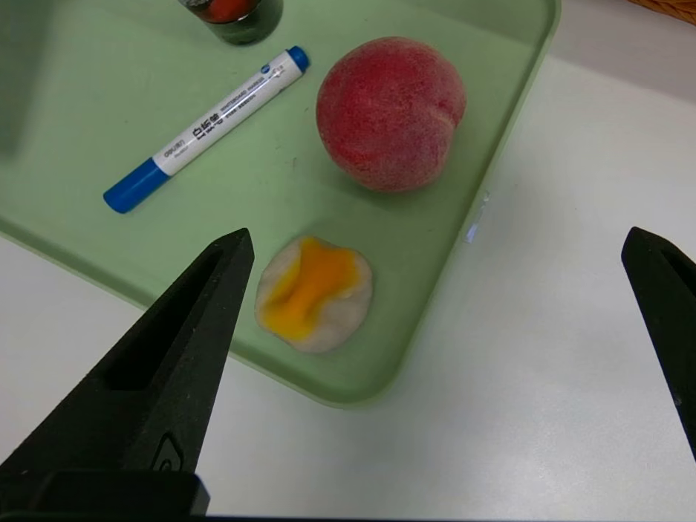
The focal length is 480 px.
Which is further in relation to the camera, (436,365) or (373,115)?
(436,365)

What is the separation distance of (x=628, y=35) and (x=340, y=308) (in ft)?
0.715

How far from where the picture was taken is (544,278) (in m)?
0.249

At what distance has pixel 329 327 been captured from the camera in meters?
0.241

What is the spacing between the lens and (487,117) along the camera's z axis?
0.264 m

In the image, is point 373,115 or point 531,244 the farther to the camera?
point 531,244

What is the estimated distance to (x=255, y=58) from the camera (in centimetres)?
30.1

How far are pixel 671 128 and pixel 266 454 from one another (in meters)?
0.285

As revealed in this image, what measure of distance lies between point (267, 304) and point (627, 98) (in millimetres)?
221

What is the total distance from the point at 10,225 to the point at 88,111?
8.9 centimetres

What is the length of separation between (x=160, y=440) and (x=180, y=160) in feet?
0.804

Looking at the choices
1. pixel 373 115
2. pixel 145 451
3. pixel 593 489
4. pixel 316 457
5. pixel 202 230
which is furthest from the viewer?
pixel 202 230

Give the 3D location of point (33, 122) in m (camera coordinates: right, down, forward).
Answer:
(-0.204, -0.090, 0.334)

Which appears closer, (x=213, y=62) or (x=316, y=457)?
(x=316, y=457)

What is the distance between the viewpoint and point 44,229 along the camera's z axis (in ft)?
1.062

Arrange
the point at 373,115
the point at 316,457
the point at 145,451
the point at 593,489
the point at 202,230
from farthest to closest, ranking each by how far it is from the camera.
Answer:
1. the point at 202,230
2. the point at 316,457
3. the point at 593,489
4. the point at 373,115
5. the point at 145,451

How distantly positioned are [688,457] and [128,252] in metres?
0.331

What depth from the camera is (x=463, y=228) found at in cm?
25.9

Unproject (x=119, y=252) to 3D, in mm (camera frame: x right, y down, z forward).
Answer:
(-138, -5, 309)

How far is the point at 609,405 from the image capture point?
0.771ft

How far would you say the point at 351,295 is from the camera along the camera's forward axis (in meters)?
0.243

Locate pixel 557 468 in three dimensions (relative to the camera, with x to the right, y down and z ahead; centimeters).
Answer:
(10.8, 10.8, 23.8)

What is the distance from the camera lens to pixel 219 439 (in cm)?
28.2
